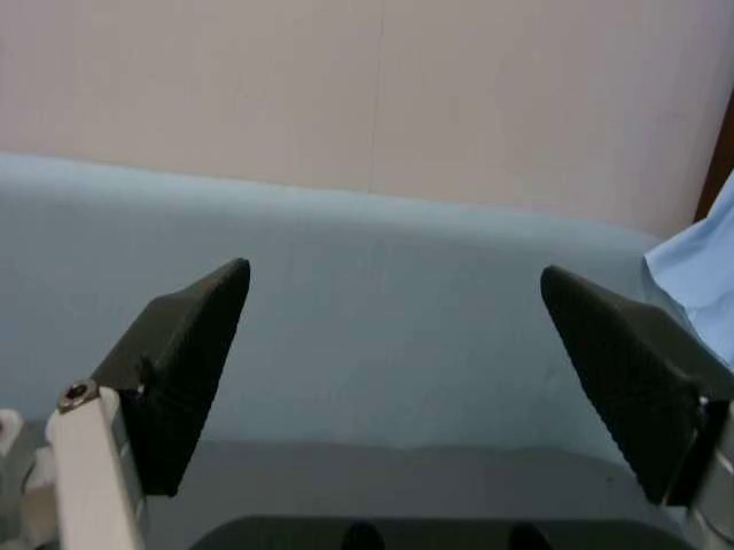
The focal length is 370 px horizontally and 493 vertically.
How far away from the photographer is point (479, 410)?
0.76 metres

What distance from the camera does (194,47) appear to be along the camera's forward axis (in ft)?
2.35

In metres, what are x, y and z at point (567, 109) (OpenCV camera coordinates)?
(0.427, -0.265, 0.780)

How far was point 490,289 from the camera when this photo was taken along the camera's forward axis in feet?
2.39

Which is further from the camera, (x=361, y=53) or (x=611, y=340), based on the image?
(x=361, y=53)

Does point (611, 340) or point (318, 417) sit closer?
point (611, 340)

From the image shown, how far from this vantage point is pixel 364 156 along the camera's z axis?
780 mm

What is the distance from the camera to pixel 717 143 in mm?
764

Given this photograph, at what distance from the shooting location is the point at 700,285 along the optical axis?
2.238ft

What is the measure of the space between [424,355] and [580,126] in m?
0.50

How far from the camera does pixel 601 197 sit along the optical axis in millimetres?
826

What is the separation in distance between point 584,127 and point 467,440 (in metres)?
0.56

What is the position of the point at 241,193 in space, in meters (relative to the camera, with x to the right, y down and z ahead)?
(-0.229, -0.117, 0.692)

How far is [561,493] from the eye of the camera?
26.84 inches

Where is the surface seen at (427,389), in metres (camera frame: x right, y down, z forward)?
(0.126, 0.168, 0.743)

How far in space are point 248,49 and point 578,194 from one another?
0.73 m

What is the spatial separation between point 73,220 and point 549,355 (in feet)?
3.00

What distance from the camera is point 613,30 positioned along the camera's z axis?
0.75 meters

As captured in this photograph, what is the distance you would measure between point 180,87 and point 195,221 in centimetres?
22.5

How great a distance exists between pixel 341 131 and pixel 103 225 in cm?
45.5
